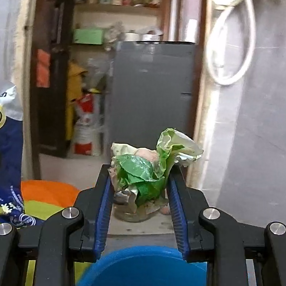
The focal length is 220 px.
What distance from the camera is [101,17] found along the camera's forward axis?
5.856ft

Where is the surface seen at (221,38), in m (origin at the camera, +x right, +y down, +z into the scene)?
(0.292, -0.374, 0.718)

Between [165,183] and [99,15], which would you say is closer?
[165,183]

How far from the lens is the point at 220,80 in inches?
26.56

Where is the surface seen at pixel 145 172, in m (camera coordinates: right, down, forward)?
(0.001, 0.013, 0.100)

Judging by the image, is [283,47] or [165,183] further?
[283,47]

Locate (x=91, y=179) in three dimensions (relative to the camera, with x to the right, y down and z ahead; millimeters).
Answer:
(-335, 244, 1426)

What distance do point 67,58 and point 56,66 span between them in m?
0.098

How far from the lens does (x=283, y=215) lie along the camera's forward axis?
1.739 ft

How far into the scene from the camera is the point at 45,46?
1.363 metres

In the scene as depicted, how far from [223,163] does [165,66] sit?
22.51 inches

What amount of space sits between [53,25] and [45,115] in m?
0.663

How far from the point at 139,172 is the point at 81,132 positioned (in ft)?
5.434

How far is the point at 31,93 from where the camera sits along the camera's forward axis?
0.786m

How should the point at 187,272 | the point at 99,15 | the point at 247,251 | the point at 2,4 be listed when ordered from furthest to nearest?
the point at 99,15 > the point at 2,4 > the point at 187,272 > the point at 247,251

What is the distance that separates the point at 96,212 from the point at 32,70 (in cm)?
84.2

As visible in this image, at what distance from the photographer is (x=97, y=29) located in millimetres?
1682

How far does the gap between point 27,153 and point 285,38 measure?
3.261ft

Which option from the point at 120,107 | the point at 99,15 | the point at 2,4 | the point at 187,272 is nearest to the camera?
the point at 187,272

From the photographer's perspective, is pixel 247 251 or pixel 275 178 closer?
pixel 247 251

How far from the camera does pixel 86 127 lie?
1675 mm

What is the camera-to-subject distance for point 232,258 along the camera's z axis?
5.7 centimetres

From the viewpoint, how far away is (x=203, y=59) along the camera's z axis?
0.794 metres
